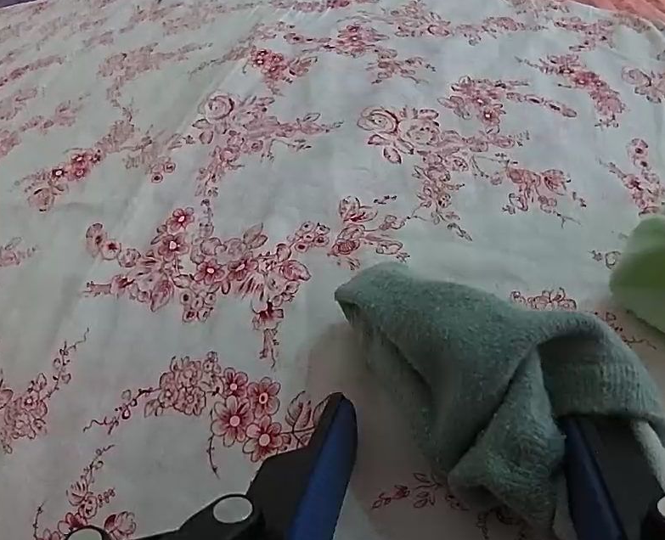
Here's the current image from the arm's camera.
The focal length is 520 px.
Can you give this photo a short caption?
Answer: Gripper holding a crumpled cloth item over floral fabric
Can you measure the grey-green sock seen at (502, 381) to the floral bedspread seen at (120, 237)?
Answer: 14.5 cm
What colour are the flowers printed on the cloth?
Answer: Pinkish red
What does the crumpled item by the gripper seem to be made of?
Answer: It seems to be made of soft, slightly fuzzy knitted fabric.
